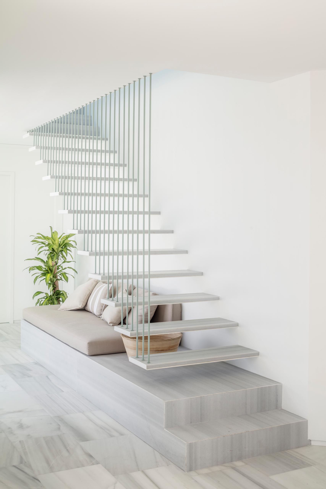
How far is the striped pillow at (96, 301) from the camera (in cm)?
501.2
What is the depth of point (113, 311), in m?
4.45
